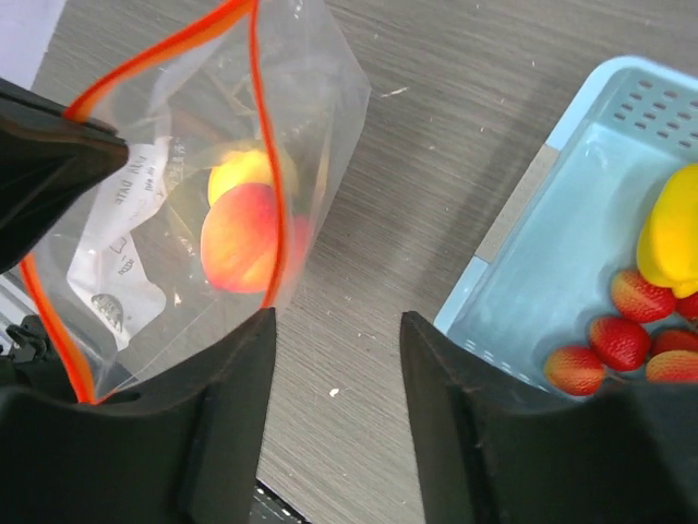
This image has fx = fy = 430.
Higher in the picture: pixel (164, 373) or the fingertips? In the picture, the fingertips appear higher than pixel (164, 373).
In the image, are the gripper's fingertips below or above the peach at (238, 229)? The gripper's fingertips appear below the peach at (238, 229) in the image.
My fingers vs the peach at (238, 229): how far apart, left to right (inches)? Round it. The sideways correction needed to align the end effector with the peach at (238, 229) is 3 inches to the left.
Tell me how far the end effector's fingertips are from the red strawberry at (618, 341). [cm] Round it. The gap between the jaw tips and the red strawberry at (618, 341) is about 23 centimetres.
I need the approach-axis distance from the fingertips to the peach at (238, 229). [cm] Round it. For the fingertips to be even with the peach at (238, 229), the arm must advance 12 centimetres.
